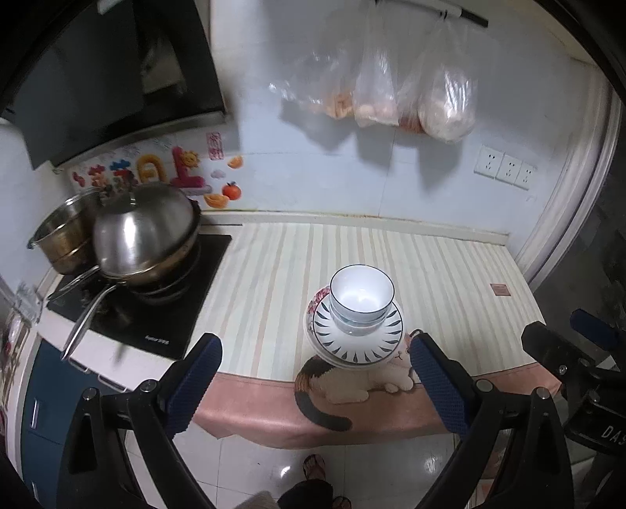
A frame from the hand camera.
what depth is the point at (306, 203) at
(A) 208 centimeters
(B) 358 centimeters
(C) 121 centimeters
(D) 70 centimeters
(D)
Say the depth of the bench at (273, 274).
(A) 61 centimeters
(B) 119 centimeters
(A)
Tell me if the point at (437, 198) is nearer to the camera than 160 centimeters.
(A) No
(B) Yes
(B)
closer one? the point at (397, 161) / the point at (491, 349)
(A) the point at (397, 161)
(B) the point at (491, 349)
(B)
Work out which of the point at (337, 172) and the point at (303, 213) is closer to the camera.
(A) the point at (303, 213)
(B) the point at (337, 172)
(B)
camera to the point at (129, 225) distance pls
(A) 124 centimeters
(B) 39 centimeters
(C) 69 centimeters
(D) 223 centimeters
(B)
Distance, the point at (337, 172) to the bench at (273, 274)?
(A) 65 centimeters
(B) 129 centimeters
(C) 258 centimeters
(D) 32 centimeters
(D)
